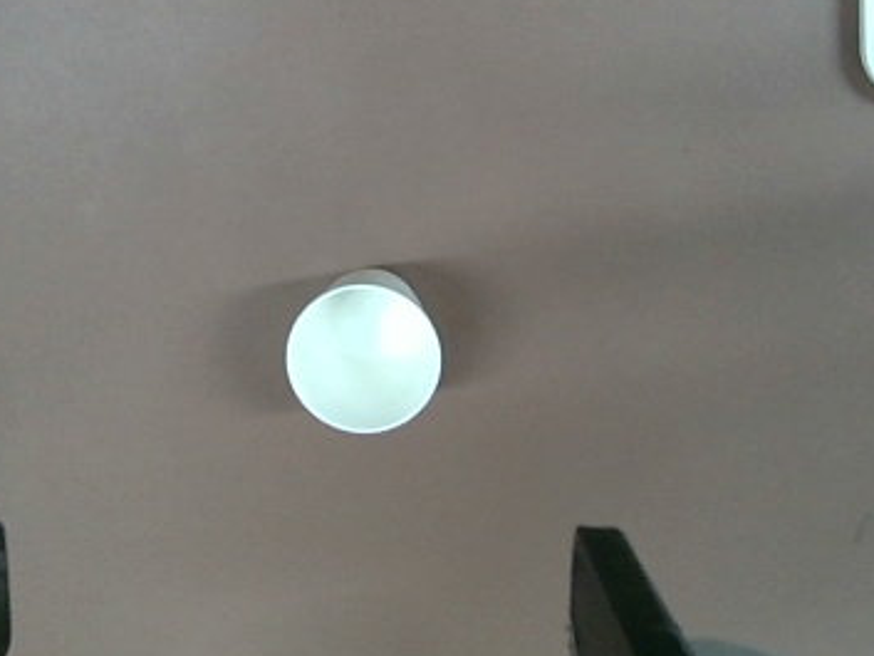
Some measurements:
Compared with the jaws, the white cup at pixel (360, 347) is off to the right.
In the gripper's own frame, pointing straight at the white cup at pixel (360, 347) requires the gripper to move down.
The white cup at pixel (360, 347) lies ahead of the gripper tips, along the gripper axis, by 34.3 cm.
